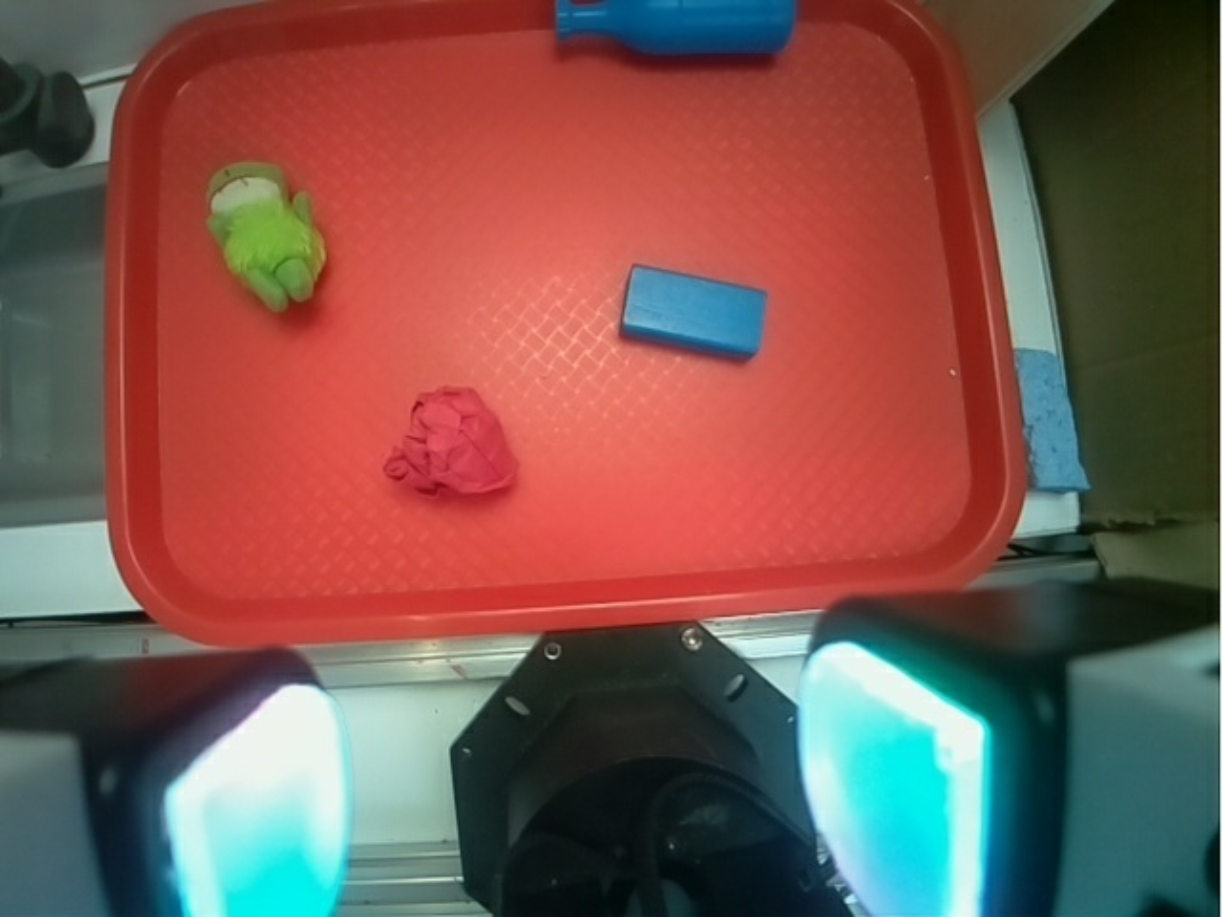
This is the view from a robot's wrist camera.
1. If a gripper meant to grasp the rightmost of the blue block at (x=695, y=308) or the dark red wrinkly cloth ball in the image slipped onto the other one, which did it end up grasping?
the dark red wrinkly cloth ball
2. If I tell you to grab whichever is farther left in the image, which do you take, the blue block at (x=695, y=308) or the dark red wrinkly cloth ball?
the dark red wrinkly cloth ball
